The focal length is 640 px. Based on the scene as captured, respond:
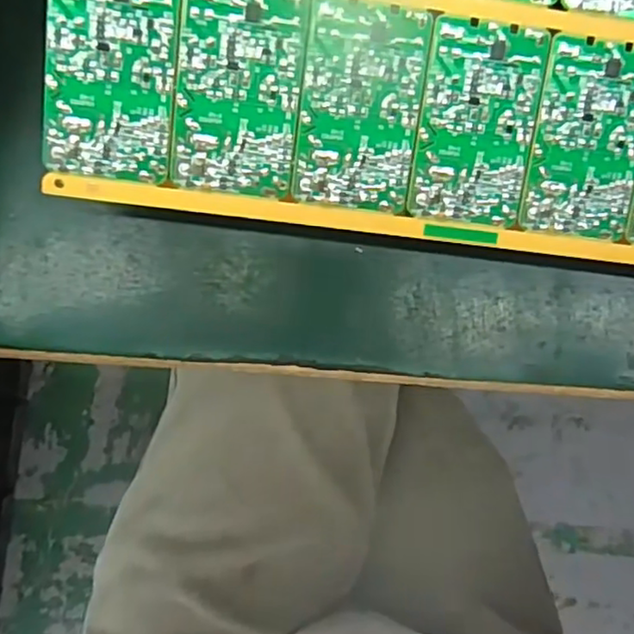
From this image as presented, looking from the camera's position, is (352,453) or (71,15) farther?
(352,453)

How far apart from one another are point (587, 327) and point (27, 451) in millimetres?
965

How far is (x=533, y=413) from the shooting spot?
1.05 m

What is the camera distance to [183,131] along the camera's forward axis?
7.62 inches

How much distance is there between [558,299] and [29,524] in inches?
38.52

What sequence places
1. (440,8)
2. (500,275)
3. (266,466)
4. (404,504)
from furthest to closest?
(404,504) > (266,466) > (500,275) > (440,8)

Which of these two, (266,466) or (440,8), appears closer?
(440,8)

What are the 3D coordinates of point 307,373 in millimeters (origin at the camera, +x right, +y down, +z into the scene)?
(-3, 20, 244)

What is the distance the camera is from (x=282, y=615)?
0.38 metres

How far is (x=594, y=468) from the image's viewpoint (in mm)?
1048

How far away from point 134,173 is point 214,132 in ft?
0.09

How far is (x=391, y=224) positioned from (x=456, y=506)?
0.28 meters

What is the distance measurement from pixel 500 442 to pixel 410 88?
3.099ft

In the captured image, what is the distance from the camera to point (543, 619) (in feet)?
1.35

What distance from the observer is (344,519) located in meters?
0.39

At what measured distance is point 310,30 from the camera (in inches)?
7.23

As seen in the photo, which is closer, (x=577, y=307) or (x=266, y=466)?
(x=577, y=307)

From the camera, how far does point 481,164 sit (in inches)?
7.77

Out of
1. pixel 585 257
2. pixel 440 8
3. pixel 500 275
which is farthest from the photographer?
pixel 500 275

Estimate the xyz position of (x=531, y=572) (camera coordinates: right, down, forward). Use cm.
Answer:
(14.3, 16.5, 43.0)

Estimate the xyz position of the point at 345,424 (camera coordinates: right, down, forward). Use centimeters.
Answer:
(1.8, 5.8, 36.7)

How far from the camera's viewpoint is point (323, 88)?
189 mm

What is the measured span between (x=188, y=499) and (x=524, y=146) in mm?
273
